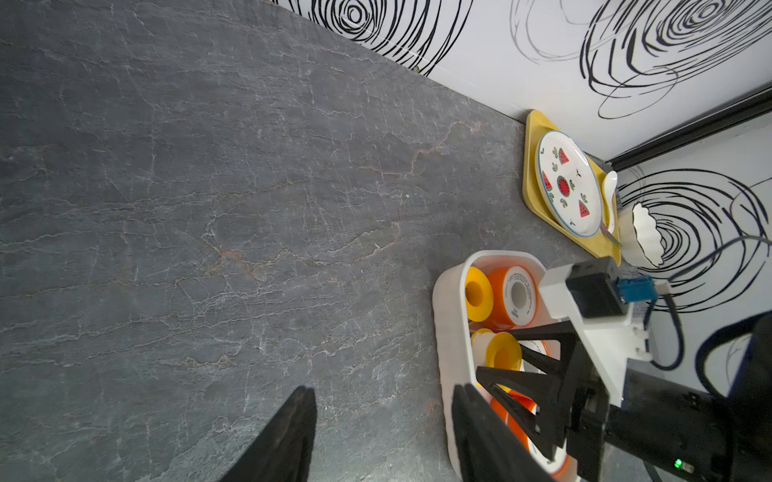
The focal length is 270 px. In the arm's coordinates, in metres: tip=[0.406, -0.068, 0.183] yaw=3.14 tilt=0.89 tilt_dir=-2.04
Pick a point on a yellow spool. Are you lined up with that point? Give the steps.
Yellow spool: pixel (478, 292)
Going straight down, the gripper lands at: (288, 357)
Error right in the picture ~ 0.200 m
Error up in the picture ~ 0.061 m
Picture right, in the arm's axes = (cos(yaw), sin(yaw)) = (cos(3.14), sin(3.14)) = (-1.000, 0.002)
Picture up, in the arm's axes = (-sin(yaw), cos(yaw)) = (-0.002, -1.000)
Move = error right * picture right + error up * picture up = 0.200 * (-1.000, 0.002) + 0.061 * (-0.002, -1.000) = (-0.200, -0.061) m
New position = tip + move = (0.406, -0.068) + (-0.200, -0.061) = (0.206, -0.129) m
Length of the move = sqrt((-0.200)**2 + (-0.061)**2) = 0.209 m
Lined up (within 0.02 m)? 0.209 >= 0.02, so no
